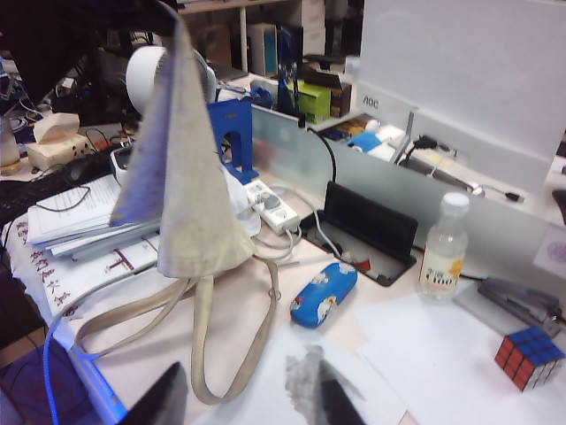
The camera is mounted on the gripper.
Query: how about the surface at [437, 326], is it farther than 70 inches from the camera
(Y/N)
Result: N
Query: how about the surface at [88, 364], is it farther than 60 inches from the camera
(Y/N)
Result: N
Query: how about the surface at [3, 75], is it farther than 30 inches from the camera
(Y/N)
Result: Y
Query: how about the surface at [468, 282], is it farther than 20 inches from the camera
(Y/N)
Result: Y
